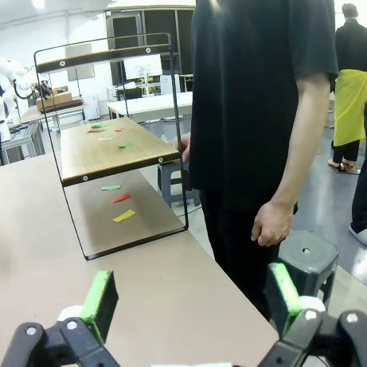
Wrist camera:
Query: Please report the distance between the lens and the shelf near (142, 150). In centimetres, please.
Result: about 52.7 cm
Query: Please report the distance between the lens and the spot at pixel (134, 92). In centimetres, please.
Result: about 570.7 cm
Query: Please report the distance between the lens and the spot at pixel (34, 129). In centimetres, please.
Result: about 246.4 cm
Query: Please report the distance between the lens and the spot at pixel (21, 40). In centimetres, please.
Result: about 517.5 cm
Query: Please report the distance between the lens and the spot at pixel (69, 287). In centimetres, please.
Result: about 43.2 cm
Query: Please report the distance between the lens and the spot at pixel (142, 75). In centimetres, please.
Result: about 548.6 cm
